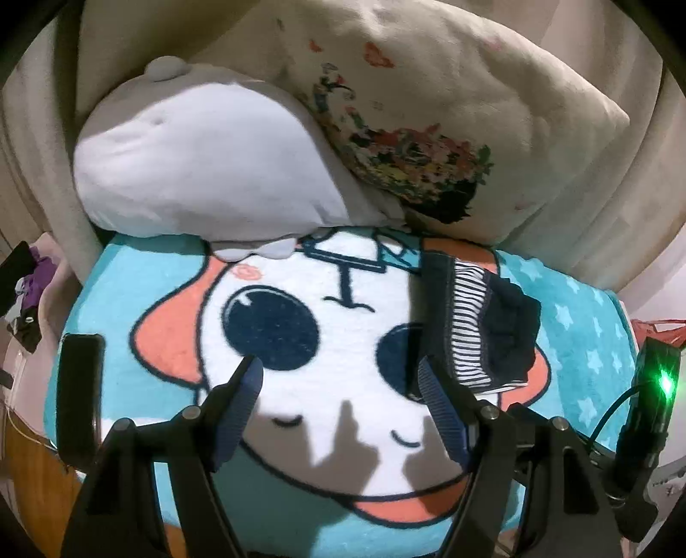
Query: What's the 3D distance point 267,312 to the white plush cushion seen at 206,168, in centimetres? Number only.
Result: 15.7
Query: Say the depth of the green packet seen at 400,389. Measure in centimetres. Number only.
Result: Green packet not found
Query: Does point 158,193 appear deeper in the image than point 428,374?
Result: Yes
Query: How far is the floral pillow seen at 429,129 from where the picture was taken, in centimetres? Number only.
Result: 19.3
